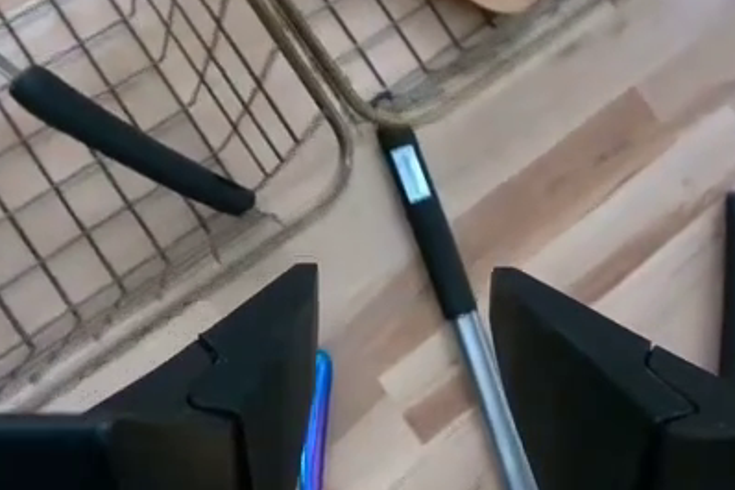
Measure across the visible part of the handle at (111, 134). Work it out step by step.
Real span ≈ 12.0 cm
Opposite edges: (16, 78), (243, 213)
Span in the image = √((243 − 16)² + (213 − 78)²) = 264 px
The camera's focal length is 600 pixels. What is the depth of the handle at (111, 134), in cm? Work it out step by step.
Distance from the camera = focal length × real span ÷ span in the image = 600 × 12.0 ÷ 264 = 27.3 cm
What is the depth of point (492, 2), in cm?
35.4
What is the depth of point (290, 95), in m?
0.335
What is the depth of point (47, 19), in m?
0.311
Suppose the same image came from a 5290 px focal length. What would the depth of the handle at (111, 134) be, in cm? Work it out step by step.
Distance from the camera = focal length × real span ÷ span in the image = 5290 × 12.0 ÷ 264 = 240.5 cm
